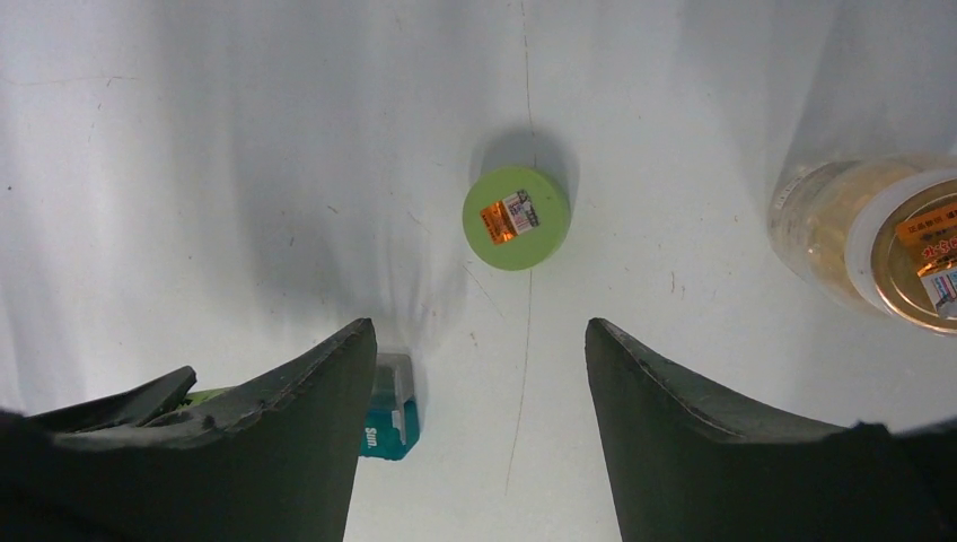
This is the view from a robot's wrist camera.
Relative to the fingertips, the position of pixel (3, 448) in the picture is lower.
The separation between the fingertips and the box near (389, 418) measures 14.2 centimeters.
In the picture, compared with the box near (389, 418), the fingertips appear higher.
